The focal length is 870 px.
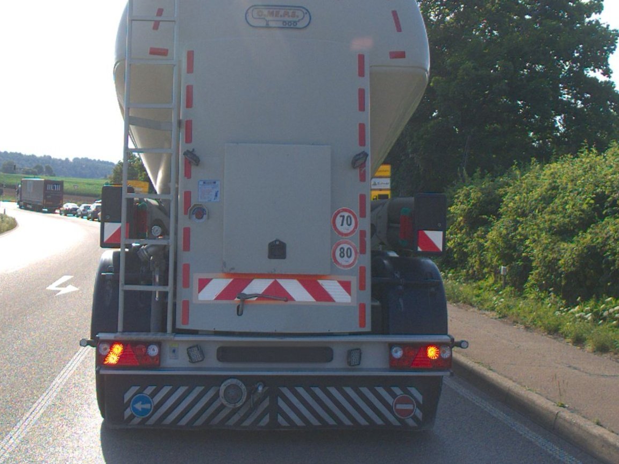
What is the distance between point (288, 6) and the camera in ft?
20.0

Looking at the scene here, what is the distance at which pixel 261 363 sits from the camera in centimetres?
586

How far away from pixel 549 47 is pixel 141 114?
67.7ft

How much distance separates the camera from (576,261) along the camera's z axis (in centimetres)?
1221

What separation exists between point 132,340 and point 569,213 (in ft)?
30.7

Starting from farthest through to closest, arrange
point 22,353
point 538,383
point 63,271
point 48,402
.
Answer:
point 63,271, point 22,353, point 538,383, point 48,402

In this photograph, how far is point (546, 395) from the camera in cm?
721

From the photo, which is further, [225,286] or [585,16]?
[585,16]

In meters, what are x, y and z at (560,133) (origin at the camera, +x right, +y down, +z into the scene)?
(8.40, -3.16, 29.96)

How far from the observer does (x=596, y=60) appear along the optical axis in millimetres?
25436

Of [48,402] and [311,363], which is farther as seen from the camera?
[48,402]

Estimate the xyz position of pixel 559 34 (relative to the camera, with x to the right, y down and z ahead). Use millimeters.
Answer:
(7041, -5329, 25101)

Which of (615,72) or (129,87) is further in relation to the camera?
(615,72)

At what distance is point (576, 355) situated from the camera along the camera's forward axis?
957cm

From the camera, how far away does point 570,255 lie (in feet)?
39.8

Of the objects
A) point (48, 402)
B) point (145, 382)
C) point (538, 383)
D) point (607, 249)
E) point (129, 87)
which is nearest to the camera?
point (145, 382)

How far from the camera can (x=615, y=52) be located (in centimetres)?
2563

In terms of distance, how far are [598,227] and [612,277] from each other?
65 cm

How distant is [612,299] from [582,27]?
1831cm

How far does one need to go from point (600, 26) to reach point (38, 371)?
2251 cm

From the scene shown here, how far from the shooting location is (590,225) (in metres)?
13.3

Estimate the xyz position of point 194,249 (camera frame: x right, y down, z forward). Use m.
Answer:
(-0.80, 0.12, 5.97)

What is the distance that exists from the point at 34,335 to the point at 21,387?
3.33 m
